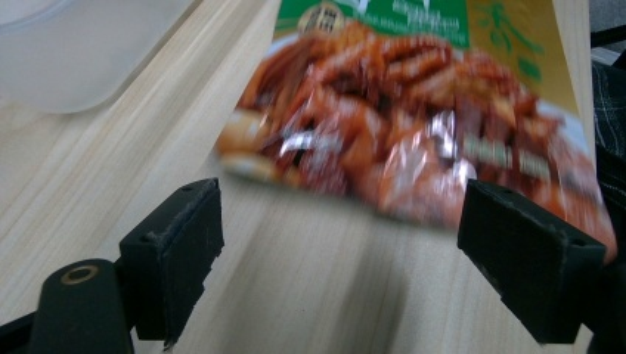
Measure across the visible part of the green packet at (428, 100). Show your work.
True size ~ 16.8 cm
Edge pixels: (259, 67), (581, 131)
Size in the image = sqrt((581 - 259)**2 + (131 - 67)**2) = 328 px
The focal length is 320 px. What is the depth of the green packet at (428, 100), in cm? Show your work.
Distance = focal length * true size / size in the image = 320 * 16.8 / 328 = 16.4 cm
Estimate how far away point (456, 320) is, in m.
0.12
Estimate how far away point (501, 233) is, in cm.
7.8
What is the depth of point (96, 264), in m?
0.06
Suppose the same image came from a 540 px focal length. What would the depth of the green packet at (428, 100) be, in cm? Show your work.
Distance = focal length * true size / size in the image = 540 * 16.8 / 328 = 27.7 cm
